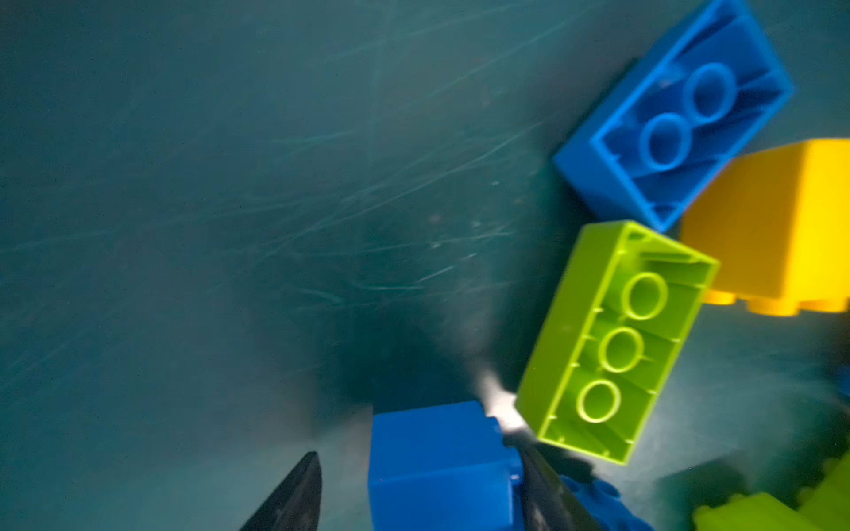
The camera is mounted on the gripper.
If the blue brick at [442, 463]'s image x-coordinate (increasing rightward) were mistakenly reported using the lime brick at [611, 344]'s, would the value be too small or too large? too large
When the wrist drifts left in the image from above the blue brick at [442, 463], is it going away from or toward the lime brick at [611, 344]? away from
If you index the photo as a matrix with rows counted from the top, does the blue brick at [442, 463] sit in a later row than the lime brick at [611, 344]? yes
